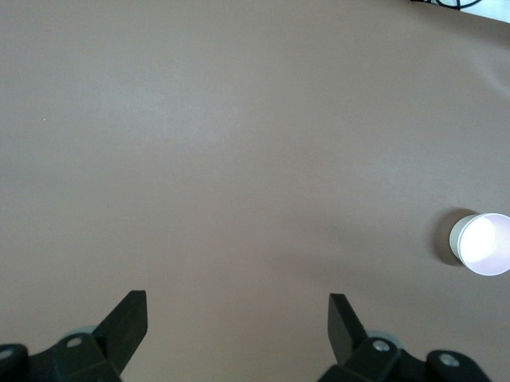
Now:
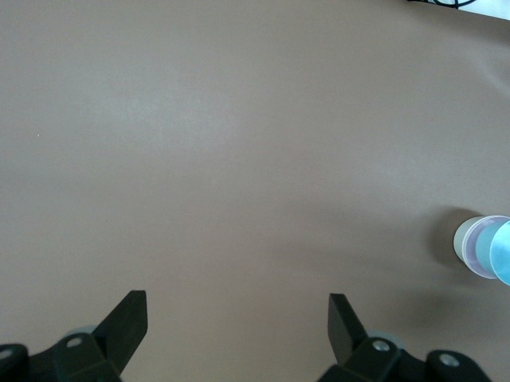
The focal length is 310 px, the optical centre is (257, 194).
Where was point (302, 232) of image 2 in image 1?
[301, 224]
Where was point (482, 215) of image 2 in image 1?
[477, 213]
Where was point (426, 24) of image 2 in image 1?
[429, 24]
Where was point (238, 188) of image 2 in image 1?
[239, 178]
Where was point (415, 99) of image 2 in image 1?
[416, 97]
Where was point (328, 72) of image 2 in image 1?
[332, 68]
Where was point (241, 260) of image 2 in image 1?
[240, 250]
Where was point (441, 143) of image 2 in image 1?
[441, 141]
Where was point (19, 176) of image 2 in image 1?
[23, 159]
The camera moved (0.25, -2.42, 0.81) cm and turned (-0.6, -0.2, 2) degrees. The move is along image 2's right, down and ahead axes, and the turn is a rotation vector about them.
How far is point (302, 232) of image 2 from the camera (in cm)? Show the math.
Match in image 1: (301, 224)
Lens distortion: small
With the camera's turn undone = (301, 224) rotated by (0.6, 0.2, -2) degrees = (303, 219)
Disparity in y = 219 − 232 = -13 px
Pixels from centre = 219 − 194 = 25 px
Depth = (focal length × move down − pixels from centre × move ahead) ÷ disparity = (310 × (-2.42) − 25 × 0.81) ÷ (-13) = (-750.2 − 20.25) ÷ (-13) = -770.45 ÷ (-13) = 59.3 cm
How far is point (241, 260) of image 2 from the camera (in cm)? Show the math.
Match in image 1: (240, 250)
Lens distortion: small
With the camera's turn undone = (240, 250) rotated by (0.6, 0.2, -2) degrees = (243, 247)
Disparity in y = 247 − 260 = -13 px
Pixels from centre = 247 − 194 = 53 px
Depth = (focal length × move down − pixels from centre × move ahead) ÷ disparity = (310 × (-2.42) − 53 × 0.81) ÷ (-13) = (-750.2 − 42.93) ÷ (-13) = -793.13 ÷ (-13) = 61.0 cm
